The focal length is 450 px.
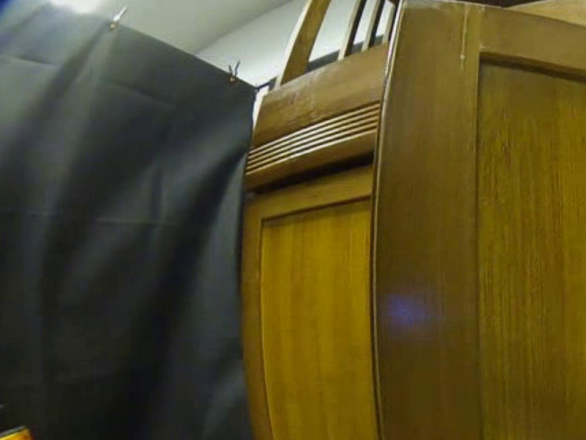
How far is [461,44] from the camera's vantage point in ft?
0.567

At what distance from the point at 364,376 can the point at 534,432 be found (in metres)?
0.261

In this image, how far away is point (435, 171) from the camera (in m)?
0.163

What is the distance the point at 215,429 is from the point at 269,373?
79.0cm

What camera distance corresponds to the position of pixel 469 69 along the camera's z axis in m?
0.171

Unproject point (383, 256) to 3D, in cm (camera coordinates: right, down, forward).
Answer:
(3.3, 1.5, 15.7)

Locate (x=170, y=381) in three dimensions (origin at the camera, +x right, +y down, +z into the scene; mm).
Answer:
(-375, 441, 1105)

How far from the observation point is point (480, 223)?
156 mm

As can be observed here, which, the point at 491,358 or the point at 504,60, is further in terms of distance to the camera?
the point at 504,60

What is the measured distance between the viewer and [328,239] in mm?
443

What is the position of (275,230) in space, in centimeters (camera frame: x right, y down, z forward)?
(-2.0, 1.2, 50.8)

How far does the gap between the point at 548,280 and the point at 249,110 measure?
1409mm

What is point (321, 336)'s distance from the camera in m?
0.426

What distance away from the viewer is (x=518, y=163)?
0.159 metres

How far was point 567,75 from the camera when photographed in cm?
16.2

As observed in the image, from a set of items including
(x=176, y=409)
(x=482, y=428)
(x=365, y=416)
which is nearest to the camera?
(x=482, y=428)

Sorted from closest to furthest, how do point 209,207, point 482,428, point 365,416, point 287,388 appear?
point 482,428, point 365,416, point 287,388, point 209,207

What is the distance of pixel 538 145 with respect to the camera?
0.521 feet

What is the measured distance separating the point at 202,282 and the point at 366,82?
0.916 m

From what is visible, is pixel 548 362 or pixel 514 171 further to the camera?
pixel 514 171

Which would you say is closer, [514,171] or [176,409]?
[514,171]

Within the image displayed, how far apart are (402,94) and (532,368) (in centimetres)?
13.4

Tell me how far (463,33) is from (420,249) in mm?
113
